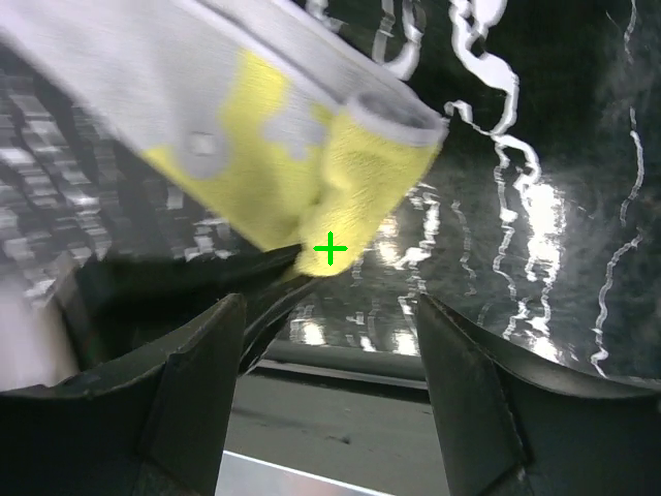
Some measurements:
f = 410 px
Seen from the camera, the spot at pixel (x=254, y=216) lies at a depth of 26.7 cm.
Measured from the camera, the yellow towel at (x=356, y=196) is 18.7 cm away.
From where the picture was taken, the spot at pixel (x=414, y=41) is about 18.8 cm away.
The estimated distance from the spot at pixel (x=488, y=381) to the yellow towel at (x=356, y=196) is 11.9 cm.
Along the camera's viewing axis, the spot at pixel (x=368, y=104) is 17.5 cm out.
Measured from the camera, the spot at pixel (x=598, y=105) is 17.2 cm away.
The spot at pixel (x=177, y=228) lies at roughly 31.0 cm from the camera.
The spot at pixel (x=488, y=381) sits 8.2 cm from the camera.
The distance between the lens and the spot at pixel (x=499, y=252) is 22.0 cm.
